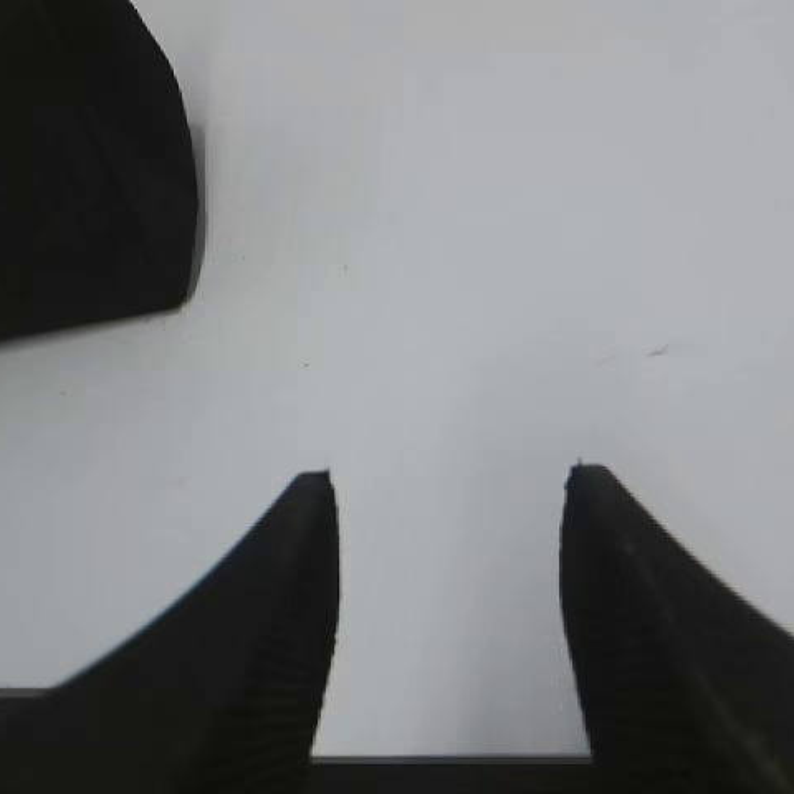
distance from fingertips to the bag @ (62, 166) = 31.8 centimetres
